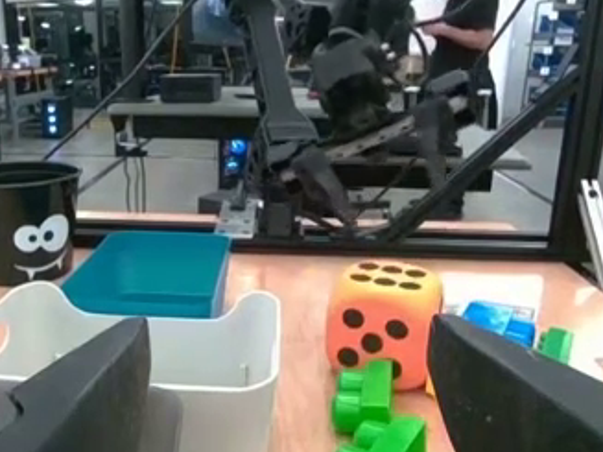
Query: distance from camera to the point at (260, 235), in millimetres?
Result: ~780 mm
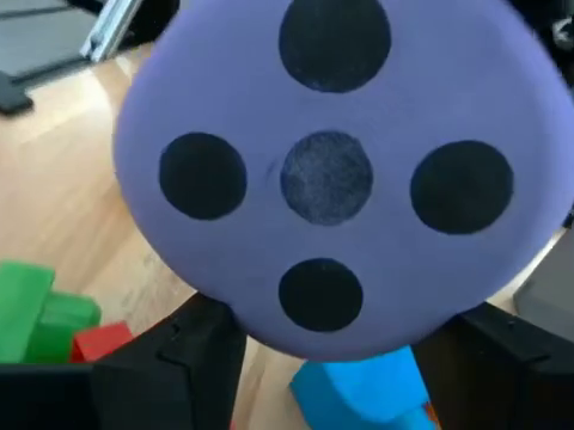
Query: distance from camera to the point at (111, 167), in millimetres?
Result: ~270 mm
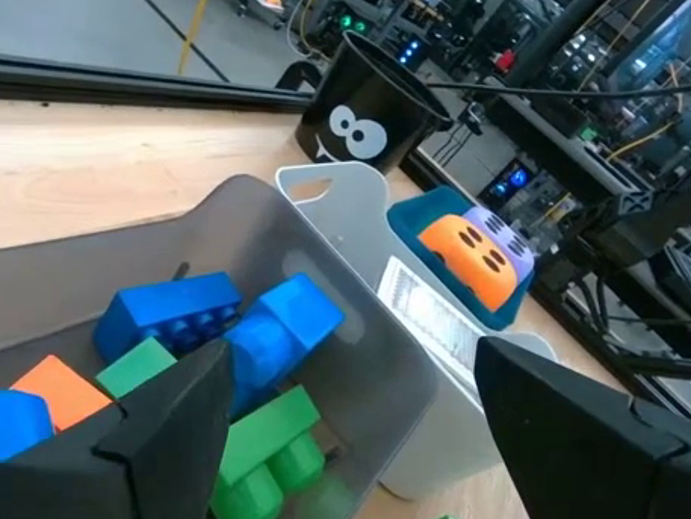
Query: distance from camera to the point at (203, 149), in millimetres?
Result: ~407 mm
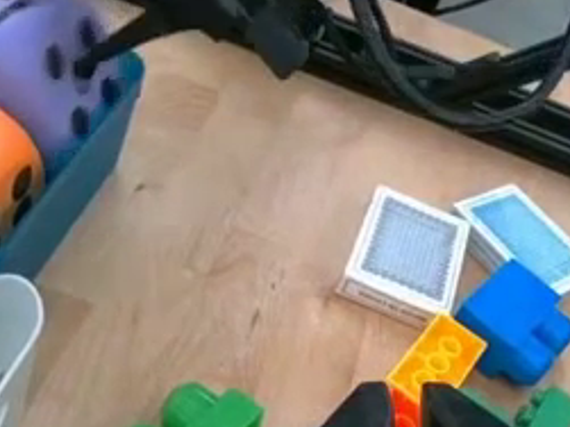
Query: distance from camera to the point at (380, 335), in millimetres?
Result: ~415 mm
